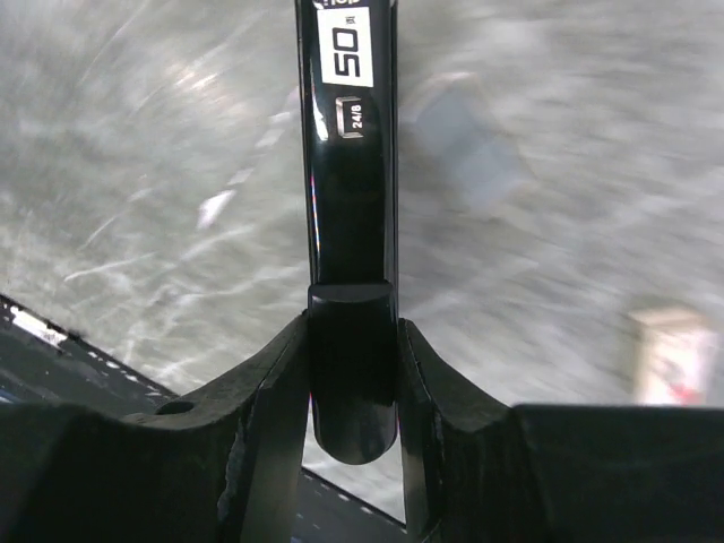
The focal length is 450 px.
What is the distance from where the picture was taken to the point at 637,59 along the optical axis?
0.609 feet

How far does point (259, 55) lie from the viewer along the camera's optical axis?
0.184 metres

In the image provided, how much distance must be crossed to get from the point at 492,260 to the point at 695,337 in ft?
0.376

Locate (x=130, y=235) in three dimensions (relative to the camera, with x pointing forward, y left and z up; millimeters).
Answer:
(220, 119, 17)

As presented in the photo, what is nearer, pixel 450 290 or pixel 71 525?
pixel 71 525

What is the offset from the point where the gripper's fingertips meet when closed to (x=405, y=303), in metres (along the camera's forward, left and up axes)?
(0.089, -0.024, 0.000)

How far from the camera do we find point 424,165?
0.674ft

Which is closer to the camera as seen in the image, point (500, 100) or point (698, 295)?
point (500, 100)

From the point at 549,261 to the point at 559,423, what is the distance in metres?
0.211

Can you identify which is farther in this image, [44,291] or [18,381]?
[18,381]

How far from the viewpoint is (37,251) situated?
224 millimetres

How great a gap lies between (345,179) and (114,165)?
5.42 inches

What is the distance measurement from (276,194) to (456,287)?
0.339 feet

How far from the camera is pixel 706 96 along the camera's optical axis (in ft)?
0.631

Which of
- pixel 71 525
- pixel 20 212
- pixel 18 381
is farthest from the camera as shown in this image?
pixel 18 381

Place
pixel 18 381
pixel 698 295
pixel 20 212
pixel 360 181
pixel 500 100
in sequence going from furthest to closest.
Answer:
pixel 18 381 → pixel 698 295 → pixel 20 212 → pixel 500 100 → pixel 360 181

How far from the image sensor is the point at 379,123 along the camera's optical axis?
12.4cm

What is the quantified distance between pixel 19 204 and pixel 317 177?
6.96 inches

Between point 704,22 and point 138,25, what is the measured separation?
0.755ft

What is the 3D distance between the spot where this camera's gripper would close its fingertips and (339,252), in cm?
2.9

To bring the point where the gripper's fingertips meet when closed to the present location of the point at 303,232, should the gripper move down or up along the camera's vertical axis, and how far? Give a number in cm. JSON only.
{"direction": "up", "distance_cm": 3.7}

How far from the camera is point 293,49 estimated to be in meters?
0.183

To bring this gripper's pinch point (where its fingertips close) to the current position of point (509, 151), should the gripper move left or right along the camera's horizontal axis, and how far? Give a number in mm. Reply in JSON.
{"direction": "right", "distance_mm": 69}

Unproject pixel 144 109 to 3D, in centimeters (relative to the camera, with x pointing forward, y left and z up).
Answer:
(19.4, 9.9, 7.0)

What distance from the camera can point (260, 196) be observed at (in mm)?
212

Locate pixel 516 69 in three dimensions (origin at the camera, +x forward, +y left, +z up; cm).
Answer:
(18.7, -6.2, 8.5)

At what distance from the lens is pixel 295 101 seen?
0.632 feet
